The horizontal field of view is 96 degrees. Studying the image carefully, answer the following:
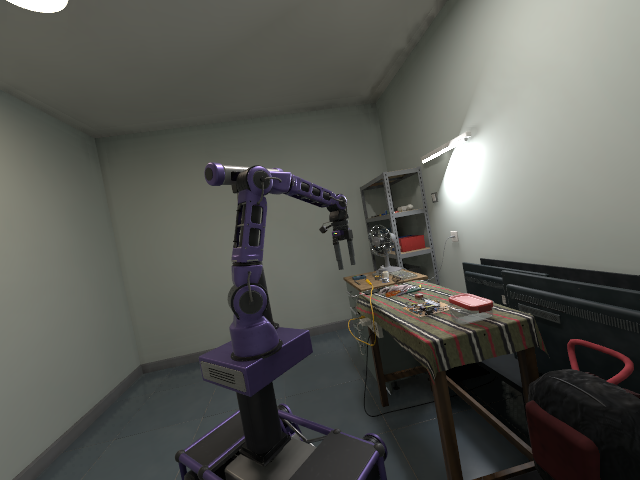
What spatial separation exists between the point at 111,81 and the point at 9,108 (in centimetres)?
71.8

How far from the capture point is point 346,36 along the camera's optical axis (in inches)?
82.84

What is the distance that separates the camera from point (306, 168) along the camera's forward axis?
3301 mm

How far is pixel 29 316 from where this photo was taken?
1922 mm

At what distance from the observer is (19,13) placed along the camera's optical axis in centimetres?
147.1

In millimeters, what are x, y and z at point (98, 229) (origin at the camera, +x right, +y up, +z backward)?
(-2165, 103, -2810)

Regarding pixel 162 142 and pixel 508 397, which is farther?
pixel 162 142

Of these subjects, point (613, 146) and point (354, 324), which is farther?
point (354, 324)

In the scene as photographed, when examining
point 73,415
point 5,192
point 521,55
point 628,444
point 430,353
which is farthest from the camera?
point 73,415

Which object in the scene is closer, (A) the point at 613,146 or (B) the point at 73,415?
(A) the point at 613,146

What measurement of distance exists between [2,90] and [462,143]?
326.2cm

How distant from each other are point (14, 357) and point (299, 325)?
89.41 inches

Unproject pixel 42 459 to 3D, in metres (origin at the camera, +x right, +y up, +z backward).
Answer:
(-1.755, -1.388, -1.818)

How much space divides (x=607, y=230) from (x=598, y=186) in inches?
7.50

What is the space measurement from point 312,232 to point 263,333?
2.524 metres

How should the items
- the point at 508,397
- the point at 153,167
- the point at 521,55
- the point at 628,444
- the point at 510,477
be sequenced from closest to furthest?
1. the point at 628,444
2. the point at 510,477
3. the point at 521,55
4. the point at 508,397
5. the point at 153,167

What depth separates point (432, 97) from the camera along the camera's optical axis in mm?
2274

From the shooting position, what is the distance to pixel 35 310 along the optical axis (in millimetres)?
1974

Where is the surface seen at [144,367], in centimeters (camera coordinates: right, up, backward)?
(-188.9, -137.2, -309.5)

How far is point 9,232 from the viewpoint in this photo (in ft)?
6.199

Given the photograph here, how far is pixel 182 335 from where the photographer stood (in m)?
3.153

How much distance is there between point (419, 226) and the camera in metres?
2.876

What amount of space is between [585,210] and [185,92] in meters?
2.853
